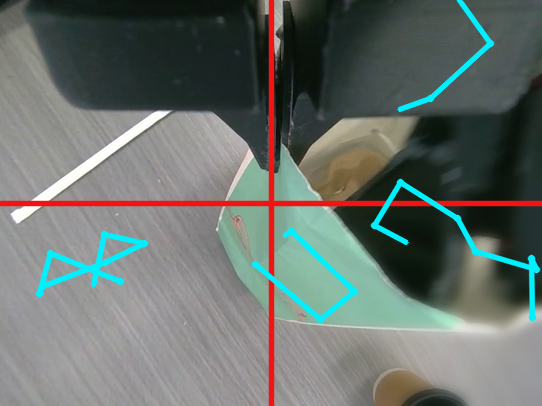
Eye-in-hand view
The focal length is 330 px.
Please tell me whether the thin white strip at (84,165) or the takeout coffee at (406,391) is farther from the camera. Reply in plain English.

The thin white strip, by depth.

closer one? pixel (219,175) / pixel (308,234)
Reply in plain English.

Pixel (308,234) is closer to the camera.

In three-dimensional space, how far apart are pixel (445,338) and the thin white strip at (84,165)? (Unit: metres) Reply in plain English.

It's about 0.498 m.

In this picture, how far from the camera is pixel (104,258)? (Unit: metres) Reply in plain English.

About 0.394 m.

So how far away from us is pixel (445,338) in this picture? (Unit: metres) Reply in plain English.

0.417 m or so.

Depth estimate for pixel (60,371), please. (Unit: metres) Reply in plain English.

Looks like 0.382 m.

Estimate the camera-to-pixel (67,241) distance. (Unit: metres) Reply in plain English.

It's 0.392 m away.

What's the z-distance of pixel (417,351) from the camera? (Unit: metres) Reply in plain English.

About 0.414 m.

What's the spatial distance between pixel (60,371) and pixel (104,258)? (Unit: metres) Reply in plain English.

Approximately 0.139 m.

